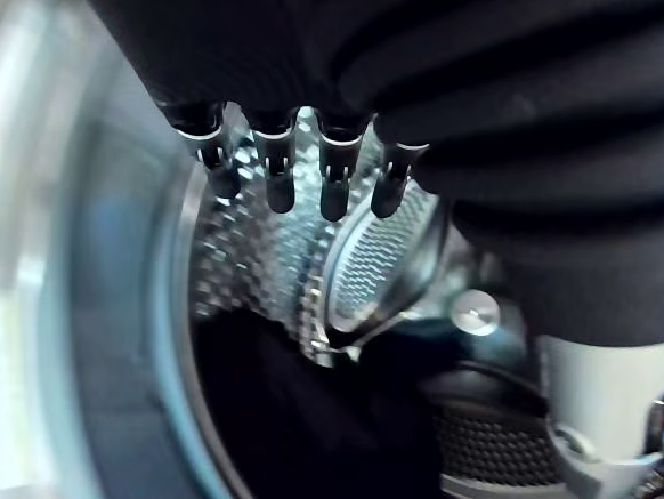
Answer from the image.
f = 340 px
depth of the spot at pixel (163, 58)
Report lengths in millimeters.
69 mm
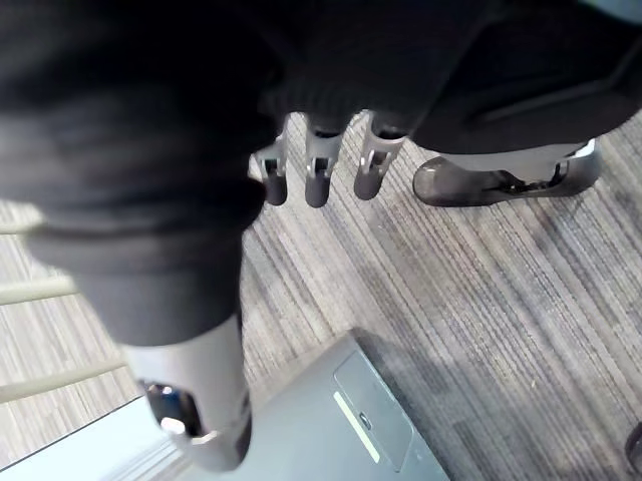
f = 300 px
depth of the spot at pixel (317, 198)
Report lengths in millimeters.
185 mm
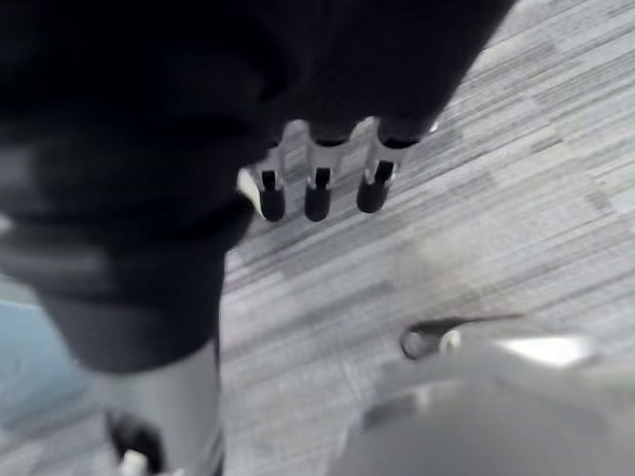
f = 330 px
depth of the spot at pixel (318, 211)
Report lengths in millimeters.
208 mm
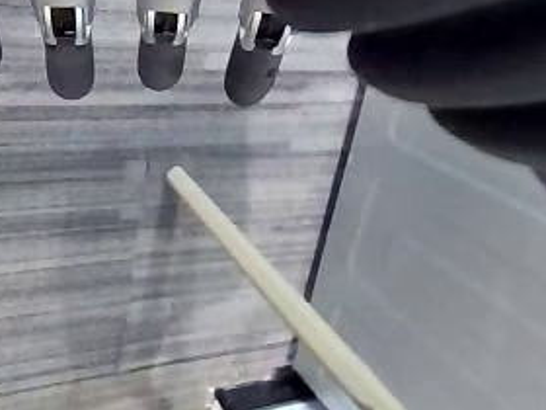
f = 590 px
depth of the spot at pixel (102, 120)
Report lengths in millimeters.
582 mm
